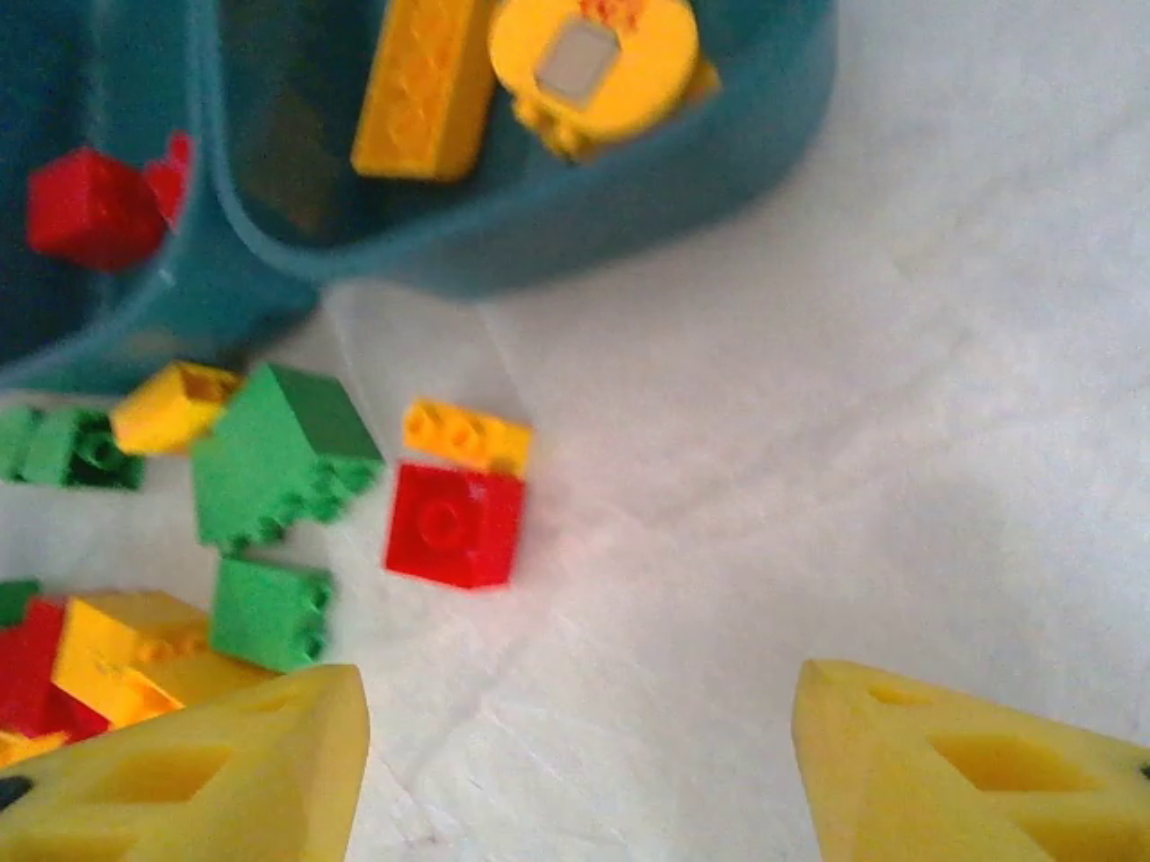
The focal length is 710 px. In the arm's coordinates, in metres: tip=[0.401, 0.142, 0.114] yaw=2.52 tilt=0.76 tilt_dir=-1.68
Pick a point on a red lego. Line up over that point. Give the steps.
Red lego: at (457, 525)
Spot straight below the gripper: (739, 634)
Offset right in the image ≈ -0.069 m
Offset up in the image ≈ 0.029 m
Image right, in the arm's axes = (cos(yaw), sin(yaw)) = (cos(2.52), sin(2.52)) = (-0.813, 0.582)
Image up, in the arm's axes = (-sin(yaw), cos(yaw)) = (-0.582, -0.813)
Move = offset right * image right + offset up * image up = -0.069 * (-0.813, 0.582) + 0.029 * (-0.582, -0.813) = (0.039, -0.064) m
New position = tip + move = (0.401, 0.142) + (0.039, -0.064) = (0.440, 0.078) m
Distance to move = sqrt(0.039^2 + (-0.064)^2) = 0.075 m
Lined up before moving (within 0.02 m)? 0.075 >= 0.02, so no
